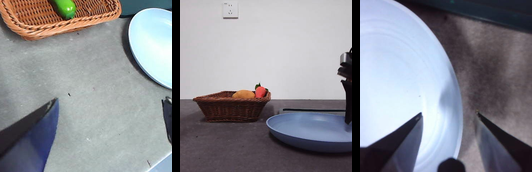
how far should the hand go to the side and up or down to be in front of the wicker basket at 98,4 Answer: Slide 25 mm to the left and 19 mm up.
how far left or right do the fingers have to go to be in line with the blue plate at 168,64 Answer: Something like 114 mm to the right.
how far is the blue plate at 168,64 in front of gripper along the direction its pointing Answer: 324 mm from the fingertips.
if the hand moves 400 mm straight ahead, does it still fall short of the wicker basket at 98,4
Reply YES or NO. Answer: NO
